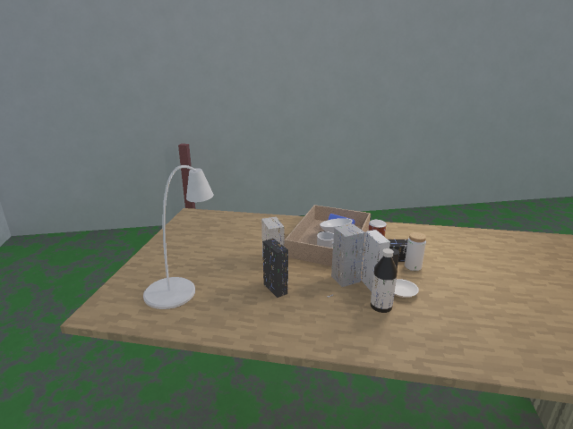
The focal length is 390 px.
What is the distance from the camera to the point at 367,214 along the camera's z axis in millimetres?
1727

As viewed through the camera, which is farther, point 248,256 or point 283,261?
point 248,256

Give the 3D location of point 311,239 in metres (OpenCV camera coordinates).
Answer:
(0.103, 0.111, 1.642)

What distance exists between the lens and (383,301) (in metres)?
1.188

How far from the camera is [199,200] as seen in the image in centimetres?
121.1

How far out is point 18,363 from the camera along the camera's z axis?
2.181 metres

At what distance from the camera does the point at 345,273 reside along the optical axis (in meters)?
1.311

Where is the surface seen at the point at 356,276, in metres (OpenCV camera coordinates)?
(0.242, 0.217, 1.340)

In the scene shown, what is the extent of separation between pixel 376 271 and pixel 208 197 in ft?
1.868

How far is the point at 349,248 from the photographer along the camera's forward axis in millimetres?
1277

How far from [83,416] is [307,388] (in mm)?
1133

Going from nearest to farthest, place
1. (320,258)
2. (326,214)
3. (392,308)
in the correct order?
1. (392,308)
2. (320,258)
3. (326,214)

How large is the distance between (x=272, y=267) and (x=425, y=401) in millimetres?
1316

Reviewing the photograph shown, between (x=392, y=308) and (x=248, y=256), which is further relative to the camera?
(x=248, y=256)

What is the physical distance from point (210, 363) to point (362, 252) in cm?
134.6

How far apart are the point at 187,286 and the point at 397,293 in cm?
70.2

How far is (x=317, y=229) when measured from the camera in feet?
5.698

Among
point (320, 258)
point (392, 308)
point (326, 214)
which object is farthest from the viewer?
point (326, 214)

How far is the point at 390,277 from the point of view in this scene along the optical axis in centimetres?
115.4

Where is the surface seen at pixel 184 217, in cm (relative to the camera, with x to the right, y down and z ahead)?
(-49.4, 1.8, 185.5)

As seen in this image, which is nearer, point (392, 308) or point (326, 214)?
point (392, 308)

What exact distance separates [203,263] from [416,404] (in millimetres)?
1346

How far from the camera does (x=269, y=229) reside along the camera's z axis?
136.7cm
